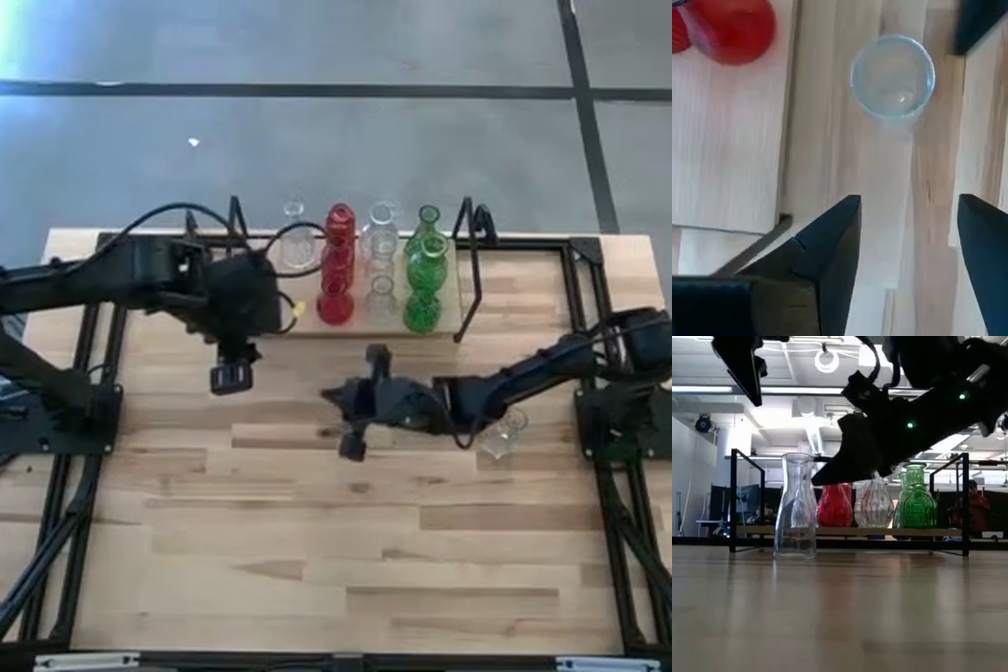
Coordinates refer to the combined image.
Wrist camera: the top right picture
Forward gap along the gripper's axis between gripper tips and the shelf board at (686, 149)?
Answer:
About 7 in.
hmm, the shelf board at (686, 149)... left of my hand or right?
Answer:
It's left for the shelf board at (686, 149).
